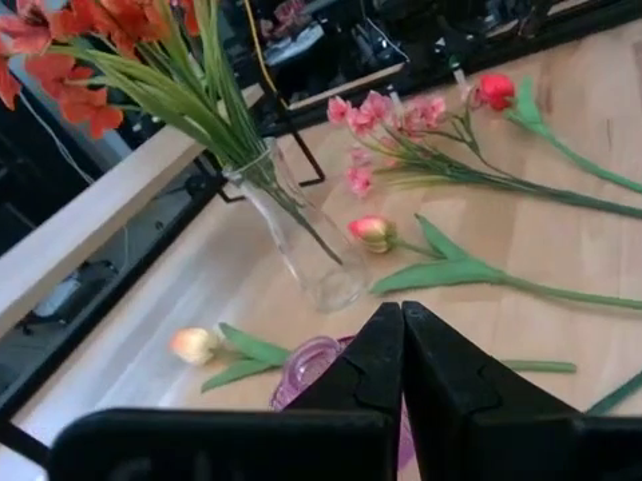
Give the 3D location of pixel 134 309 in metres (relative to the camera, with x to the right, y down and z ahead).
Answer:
(-0.239, 0.089, 0.568)

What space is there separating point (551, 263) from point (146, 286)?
0.51 meters

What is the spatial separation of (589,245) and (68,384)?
535 mm

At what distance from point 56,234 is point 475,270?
0.37m

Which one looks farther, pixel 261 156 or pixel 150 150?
pixel 150 150

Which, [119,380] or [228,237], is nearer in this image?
[119,380]

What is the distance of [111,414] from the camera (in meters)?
0.04

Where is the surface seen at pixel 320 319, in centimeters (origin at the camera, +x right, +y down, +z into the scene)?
(0.0, 6.7, 36.6)

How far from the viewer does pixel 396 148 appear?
0.48 m

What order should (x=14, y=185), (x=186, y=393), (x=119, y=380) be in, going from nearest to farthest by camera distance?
(x=186, y=393)
(x=119, y=380)
(x=14, y=185)

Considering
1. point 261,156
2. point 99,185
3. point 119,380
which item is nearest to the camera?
point 261,156

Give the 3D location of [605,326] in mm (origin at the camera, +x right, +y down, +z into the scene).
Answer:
(162, 49, 235)

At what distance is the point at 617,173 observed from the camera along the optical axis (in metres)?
0.32

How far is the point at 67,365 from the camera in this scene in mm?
534

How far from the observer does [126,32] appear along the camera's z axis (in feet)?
0.84

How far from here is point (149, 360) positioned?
1.484ft

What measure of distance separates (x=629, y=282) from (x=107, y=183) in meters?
0.50

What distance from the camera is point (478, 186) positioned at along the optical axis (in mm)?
399

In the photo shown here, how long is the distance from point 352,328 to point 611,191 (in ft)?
0.72

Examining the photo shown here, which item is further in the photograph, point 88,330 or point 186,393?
point 88,330

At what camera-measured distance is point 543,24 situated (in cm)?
55.7

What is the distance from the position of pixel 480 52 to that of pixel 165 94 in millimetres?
497

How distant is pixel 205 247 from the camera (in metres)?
0.61
